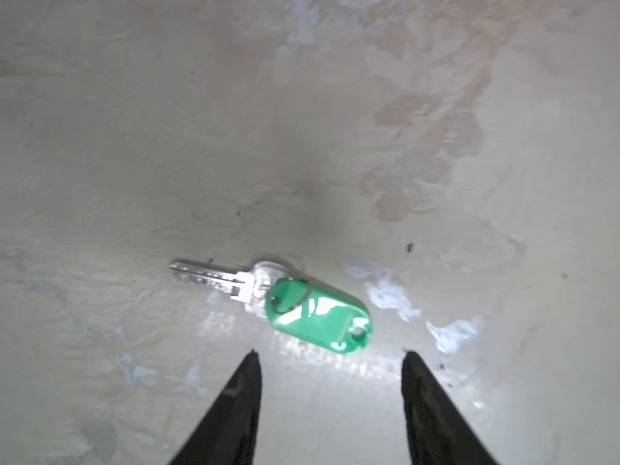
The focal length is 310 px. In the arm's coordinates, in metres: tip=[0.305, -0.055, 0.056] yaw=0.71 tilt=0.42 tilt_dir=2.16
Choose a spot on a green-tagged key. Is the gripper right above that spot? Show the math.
Green-tagged key: pixel (312, 311)
Going straight down, the gripper lands at: (322, 311)
Error right in the picture ≈ -0.004 m
Error up in the picture ≈ 0.000 m
Picture right, in the arm's axes = (cos(yaw), sin(yaw)) = (cos(0.71), sin(0.71)) = (0.758, 0.652)
Picture up, in the arm's axes = (-sin(yaw), cos(yaw)) = (-0.652, 0.758)
Move = error right · picture right + error up · picture up = -0.004 · (0.758, 0.652) + 0.000 · (-0.652, 0.758) = (-0.003, -0.003) m
Target = tip + move = (0.305, -0.055) + (-0.003, -0.003) = (0.302, -0.058) m
Distance to move = √((-0.003)² + (-0.003)²) = 0.004 m
Lined up (within 0.02 m)? 0.004 < 0.02, so yes
